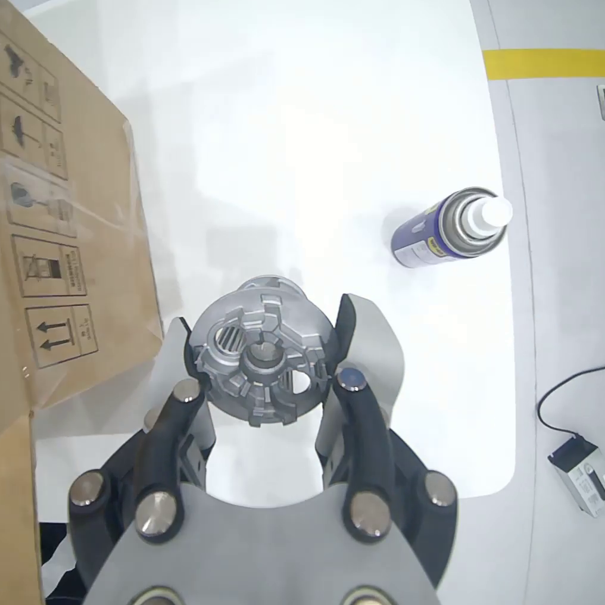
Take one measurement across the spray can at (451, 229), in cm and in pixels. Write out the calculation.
Physical size ≈ 4.3 cm
Edge pixels: (438, 202), (466, 258)
Size in the image = √((466 − 438)² + (258 − 202)²) = 63 px
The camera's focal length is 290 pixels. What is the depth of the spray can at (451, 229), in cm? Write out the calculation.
Depth = focal length × physical size / size in the image = 290 × 4.3 / 63 = 19.8 cm
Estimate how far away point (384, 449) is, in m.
0.071
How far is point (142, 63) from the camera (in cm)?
26.6
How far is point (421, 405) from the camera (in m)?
0.291
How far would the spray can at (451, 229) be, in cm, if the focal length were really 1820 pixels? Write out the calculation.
Depth = focal length × physical size / size in the image = 1820 × 4.3 / 63 = 124.2 cm
